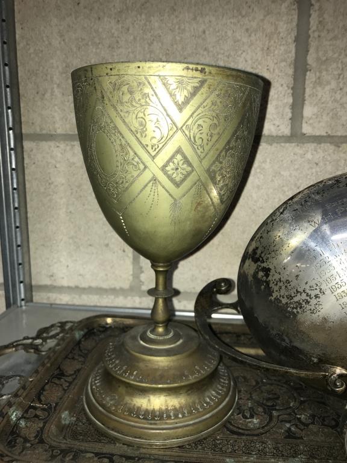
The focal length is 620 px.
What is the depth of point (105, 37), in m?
0.500
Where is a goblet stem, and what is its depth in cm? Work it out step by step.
Pixel: (161, 300)
Edge pixels: (160, 336), (161, 263)
Size in the image = √((161 - 160)² + (336 - 263)²) = 73 px
Real size ≈ 5.1 cm
Depth = focal length × real size / size in the image = 620 × 5.1 / 73 = 43.3 cm
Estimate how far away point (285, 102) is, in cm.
49.8
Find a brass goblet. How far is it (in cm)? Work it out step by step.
Pixel: (162, 219)
Edge pixels: (159, 445), (165, 65)
Size in the image = √((165 - 159)² + (445 - 65)²) = 380 px
Real size ≈ 23.2 cm
Depth = focal length × real size / size in the image = 620 × 23.2 / 380 = 37.9 cm
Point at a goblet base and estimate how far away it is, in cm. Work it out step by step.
Pixel: (159, 389)
Edge pixels: (85, 392), (234, 384)
Size in the image = √((234 - 85)² + (392 - 384)²) = 149 px
Real size ≈ 9.7 cm
Depth = focal length × real size / size in the image = 620 × 9.7 / 149 = 40.4 cm
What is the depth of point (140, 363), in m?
0.408
